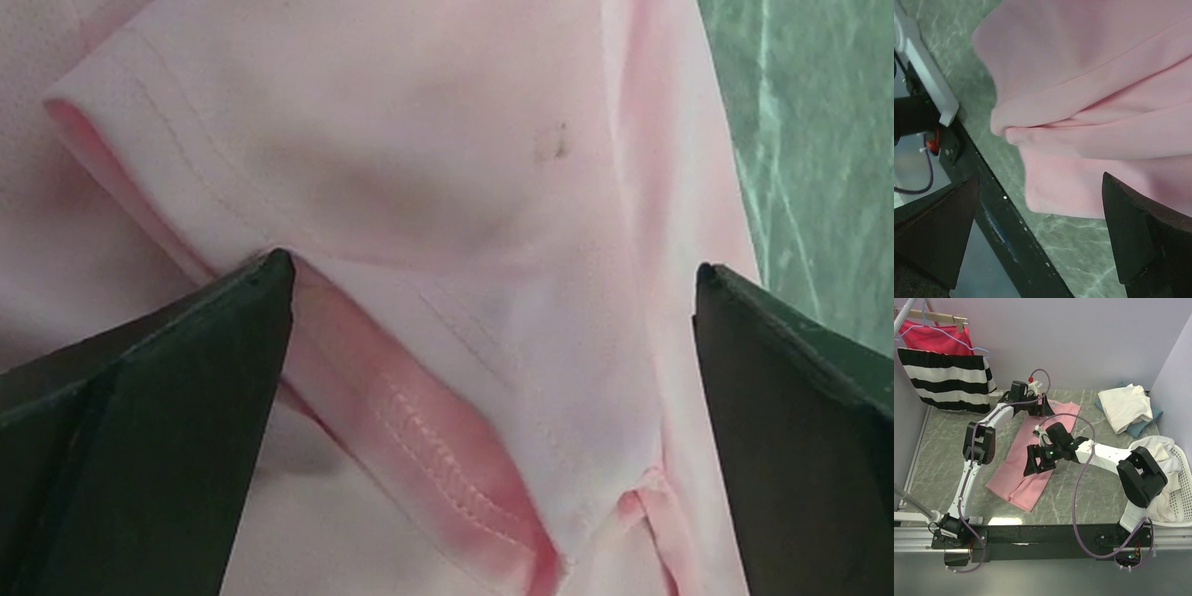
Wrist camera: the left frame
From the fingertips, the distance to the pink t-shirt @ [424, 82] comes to 46 mm.
